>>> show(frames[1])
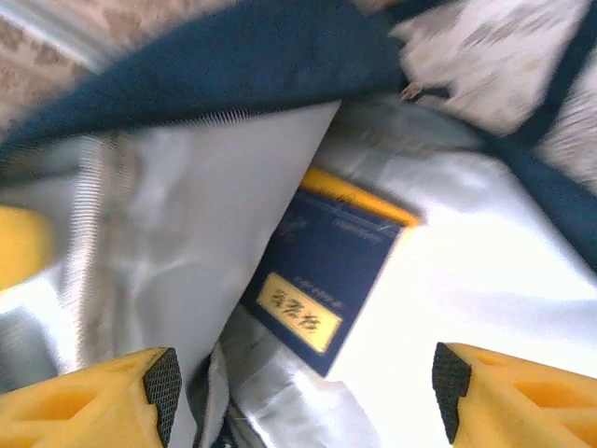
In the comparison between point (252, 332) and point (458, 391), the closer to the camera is point (458, 391).
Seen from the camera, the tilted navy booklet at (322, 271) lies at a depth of thirty centimetres.
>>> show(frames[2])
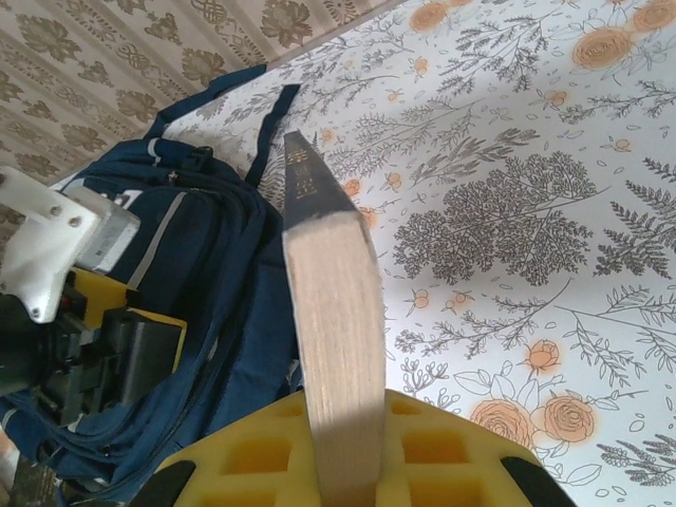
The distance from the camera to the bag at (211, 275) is thirty-four centimetres.
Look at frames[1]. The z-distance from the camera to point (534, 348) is twenty-one centimetres.
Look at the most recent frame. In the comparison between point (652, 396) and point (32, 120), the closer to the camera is point (652, 396).
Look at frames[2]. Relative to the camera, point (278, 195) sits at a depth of forty-four centimetres.
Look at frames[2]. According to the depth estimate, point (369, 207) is thirty-eight centimetres from the camera.
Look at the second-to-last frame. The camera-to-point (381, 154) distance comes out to thirty-one centimetres.
